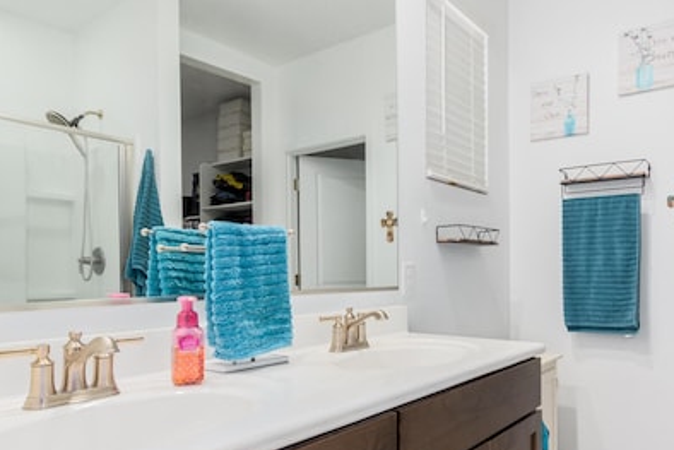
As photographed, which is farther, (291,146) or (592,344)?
(592,344)

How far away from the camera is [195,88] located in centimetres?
138

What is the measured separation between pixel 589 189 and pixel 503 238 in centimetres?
47

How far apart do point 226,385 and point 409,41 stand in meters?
1.47

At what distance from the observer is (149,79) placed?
1.29 metres

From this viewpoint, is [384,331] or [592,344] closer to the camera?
[384,331]

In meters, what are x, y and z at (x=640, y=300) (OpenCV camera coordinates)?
(1.36, 0.34, 2.20)

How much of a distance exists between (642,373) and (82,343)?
86.5 inches

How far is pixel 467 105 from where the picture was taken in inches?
91.6

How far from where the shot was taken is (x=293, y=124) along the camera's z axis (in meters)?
1.61

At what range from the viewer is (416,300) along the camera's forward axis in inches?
77.3

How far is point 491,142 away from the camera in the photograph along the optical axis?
8.25 ft

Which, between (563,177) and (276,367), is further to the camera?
(563,177)

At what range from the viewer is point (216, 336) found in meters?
1.17

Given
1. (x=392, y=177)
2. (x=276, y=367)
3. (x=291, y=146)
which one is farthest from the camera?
(x=392, y=177)

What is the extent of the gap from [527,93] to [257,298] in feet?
6.49

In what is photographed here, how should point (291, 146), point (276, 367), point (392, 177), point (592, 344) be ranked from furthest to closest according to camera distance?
point (592, 344) > point (392, 177) > point (291, 146) > point (276, 367)

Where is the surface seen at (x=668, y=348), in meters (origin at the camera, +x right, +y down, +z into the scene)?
(1.45, 0.54, 2.11)

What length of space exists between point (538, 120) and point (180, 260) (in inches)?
77.4

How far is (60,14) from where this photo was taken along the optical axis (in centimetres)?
114

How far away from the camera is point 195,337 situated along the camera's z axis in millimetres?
1083

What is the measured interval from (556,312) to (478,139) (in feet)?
3.04

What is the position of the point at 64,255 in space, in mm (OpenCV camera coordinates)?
(-529, 65, 1123)
